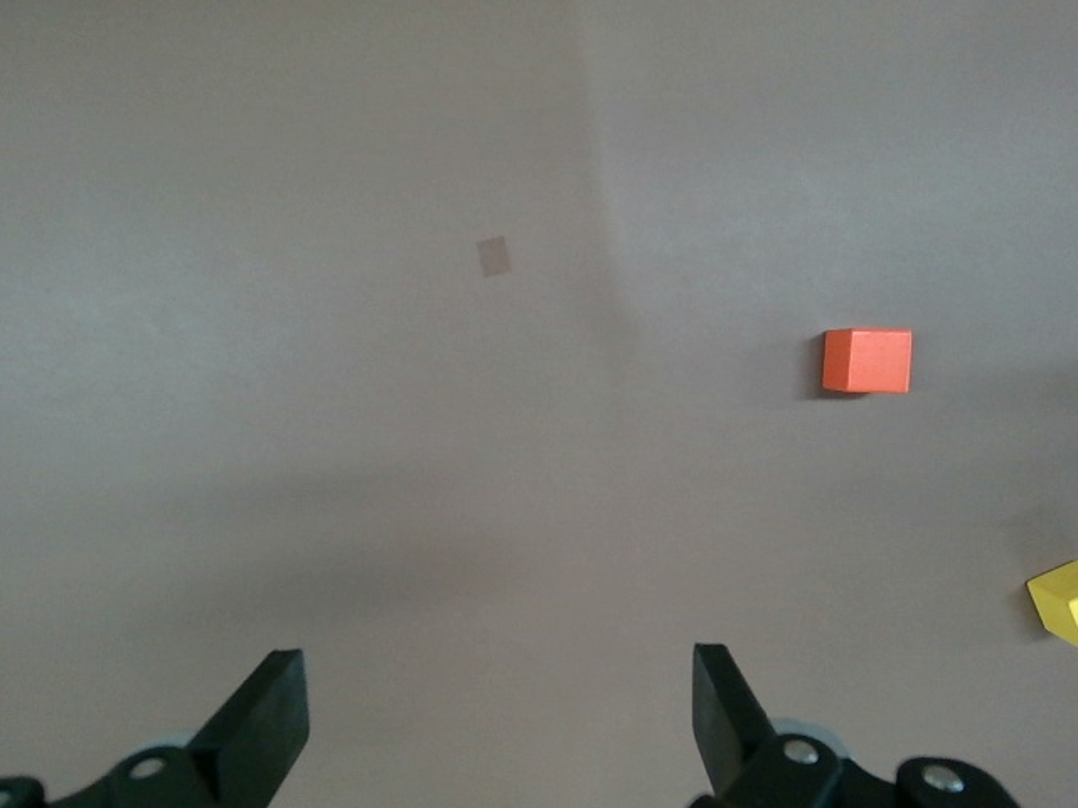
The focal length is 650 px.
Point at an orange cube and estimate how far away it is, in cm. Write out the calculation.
Position in the image: (866, 361)
Edges: (866, 392), (868, 328)
Size in the image = sqrt((868 - 866)^2 + (392 - 328)^2) = 64 px
Physical size ≈ 5.0 cm
Distance from the camera = focal length * physical size / size in the image = 650 * 5.0 / 64 = 50.8 cm
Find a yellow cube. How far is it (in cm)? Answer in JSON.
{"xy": [1053, 590], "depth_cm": 55.2}
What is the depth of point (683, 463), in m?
0.558
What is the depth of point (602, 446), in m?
0.556
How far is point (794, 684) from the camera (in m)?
0.579
